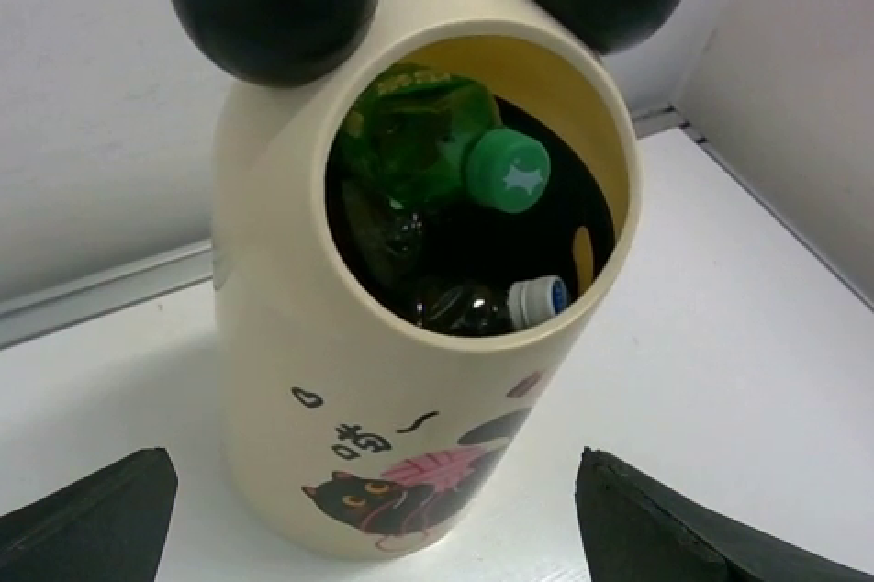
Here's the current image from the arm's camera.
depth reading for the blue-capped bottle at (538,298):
35.2 centimetres
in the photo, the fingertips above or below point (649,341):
below
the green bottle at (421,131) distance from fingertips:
20.0 centimetres
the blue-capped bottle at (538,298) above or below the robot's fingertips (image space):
above
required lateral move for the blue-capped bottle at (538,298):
right
